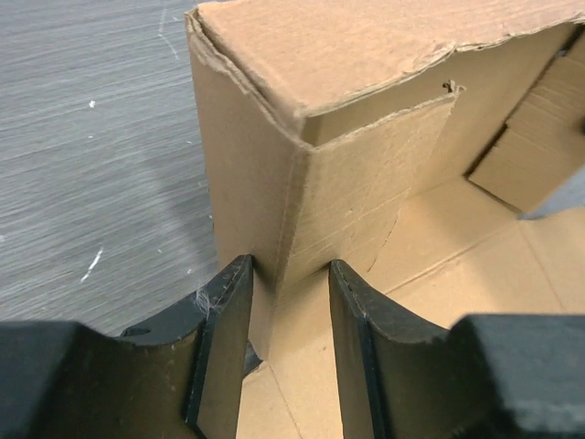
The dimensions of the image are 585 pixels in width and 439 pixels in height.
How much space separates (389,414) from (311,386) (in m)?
0.195

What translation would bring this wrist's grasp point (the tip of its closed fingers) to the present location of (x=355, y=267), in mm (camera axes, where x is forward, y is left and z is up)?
(26, -33, -6)

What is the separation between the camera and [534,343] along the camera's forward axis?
0.034m

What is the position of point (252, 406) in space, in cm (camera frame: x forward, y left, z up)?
(22.8, 2.6, -11.9)

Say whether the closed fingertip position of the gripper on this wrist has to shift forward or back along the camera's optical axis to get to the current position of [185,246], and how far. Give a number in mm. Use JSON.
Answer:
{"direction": "forward", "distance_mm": 102}

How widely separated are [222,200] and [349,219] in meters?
0.056

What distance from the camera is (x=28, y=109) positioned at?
25.2 centimetres

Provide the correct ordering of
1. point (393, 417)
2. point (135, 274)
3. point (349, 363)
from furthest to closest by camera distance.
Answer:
1. point (135, 274)
2. point (349, 363)
3. point (393, 417)

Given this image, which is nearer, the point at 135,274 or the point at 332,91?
the point at 332,91

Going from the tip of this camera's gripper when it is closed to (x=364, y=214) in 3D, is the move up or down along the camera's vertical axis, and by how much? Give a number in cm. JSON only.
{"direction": "up", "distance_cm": 1.9}

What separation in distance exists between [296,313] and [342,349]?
0.071 metres

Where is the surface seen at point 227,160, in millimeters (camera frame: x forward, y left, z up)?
(125, 23, 21)

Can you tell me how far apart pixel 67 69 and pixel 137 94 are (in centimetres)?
5.4

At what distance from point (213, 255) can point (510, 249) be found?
0.261 m

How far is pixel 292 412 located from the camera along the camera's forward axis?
23.4cm

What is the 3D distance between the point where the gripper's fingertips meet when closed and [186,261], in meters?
0.122

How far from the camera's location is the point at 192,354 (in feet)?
0.209

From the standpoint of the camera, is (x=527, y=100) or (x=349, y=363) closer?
(x=349, y=363)

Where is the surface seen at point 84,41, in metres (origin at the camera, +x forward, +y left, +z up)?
(0.281, 0.165, 0.142)

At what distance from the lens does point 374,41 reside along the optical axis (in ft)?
0.323

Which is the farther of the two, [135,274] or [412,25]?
[135,274]

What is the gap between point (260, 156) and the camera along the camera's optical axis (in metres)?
0.100

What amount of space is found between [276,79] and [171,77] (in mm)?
244

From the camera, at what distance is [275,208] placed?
10.7 cm

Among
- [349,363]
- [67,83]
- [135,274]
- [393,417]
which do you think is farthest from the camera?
[67,83]

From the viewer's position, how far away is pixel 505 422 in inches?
1.25

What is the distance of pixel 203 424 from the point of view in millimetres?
75
